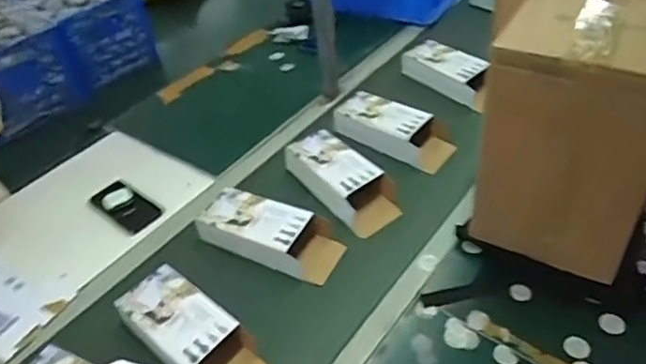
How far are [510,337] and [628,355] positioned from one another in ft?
0.538

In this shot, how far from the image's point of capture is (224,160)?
147.1cm

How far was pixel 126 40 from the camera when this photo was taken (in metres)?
2.558

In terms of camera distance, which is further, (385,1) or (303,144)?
(385,1)

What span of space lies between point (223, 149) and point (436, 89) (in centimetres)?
56.9

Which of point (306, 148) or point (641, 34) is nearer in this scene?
point (641, 34)

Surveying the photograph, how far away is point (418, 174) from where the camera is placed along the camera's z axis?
42.52 inches

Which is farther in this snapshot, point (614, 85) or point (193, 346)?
point (193, 346)

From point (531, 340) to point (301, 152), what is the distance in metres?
0.523

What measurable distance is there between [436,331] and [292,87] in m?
0.777

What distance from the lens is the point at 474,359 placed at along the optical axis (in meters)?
0.799

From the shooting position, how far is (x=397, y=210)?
1.019 m

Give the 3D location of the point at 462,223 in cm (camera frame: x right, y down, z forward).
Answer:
(23.7, 7.1, 94.1)

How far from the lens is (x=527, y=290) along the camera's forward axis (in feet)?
2.808

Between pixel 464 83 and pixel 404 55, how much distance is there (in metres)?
0.185

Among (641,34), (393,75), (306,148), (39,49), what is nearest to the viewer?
(641,34)

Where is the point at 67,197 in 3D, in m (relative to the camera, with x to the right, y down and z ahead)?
(-0.501, 0.030, 1.115)

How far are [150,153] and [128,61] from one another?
164.9 centimetres

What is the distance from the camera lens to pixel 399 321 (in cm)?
84.8

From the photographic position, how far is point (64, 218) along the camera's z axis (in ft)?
3.549

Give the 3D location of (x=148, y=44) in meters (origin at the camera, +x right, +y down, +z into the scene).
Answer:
(-0.807, -0.637, 2.627)

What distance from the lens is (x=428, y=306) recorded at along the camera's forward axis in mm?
862

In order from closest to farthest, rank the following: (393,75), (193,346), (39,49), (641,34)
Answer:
(641,34) < (193,346) < (393,75) < (39,49)
